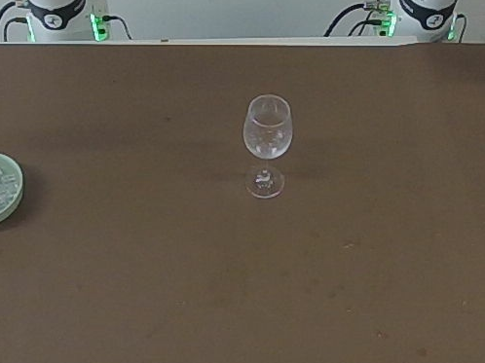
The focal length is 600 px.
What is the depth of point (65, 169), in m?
1.06
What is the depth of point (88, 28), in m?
1.34
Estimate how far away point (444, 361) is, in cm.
87.4
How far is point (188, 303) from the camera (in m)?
0.92
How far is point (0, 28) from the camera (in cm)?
143.2
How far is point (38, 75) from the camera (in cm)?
118.8
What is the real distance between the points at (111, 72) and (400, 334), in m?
0.73
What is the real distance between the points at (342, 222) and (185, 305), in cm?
29.5
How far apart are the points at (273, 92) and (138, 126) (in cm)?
27.0
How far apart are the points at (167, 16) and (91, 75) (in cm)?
83.4
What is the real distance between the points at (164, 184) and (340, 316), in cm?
37.2
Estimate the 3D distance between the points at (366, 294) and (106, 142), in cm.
53.1
